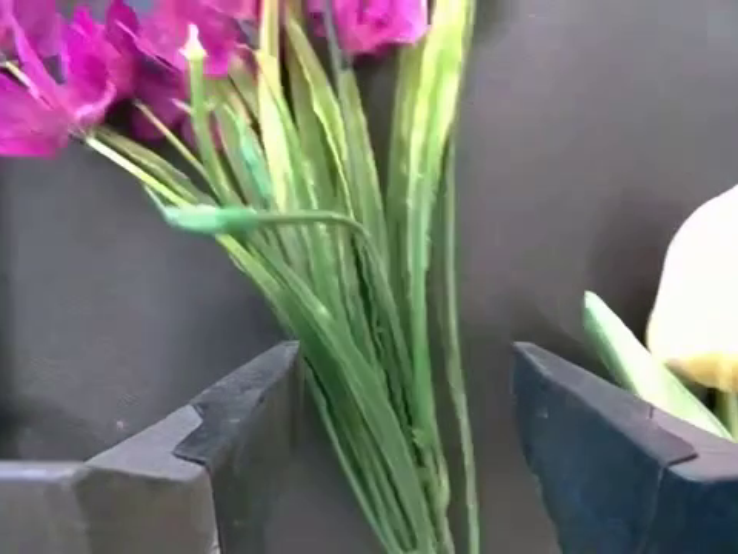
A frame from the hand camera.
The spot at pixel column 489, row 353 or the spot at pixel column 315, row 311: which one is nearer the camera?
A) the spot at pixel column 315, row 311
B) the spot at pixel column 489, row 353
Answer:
A)
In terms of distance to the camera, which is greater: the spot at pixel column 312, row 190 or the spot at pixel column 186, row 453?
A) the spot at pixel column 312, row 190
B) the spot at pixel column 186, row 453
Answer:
A)
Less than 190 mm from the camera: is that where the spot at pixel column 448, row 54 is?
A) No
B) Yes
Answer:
B)
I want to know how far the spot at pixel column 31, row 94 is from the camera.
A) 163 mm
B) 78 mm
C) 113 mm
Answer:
C)
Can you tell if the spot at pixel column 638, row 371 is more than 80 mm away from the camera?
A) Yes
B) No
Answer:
A)
